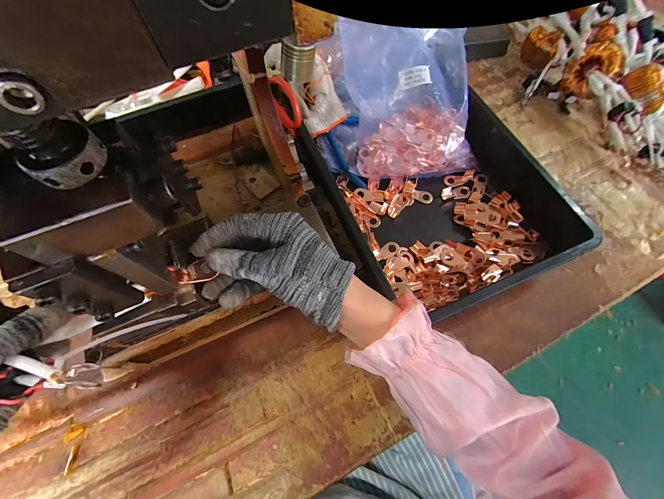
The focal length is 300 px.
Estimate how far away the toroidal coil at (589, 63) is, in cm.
45.1
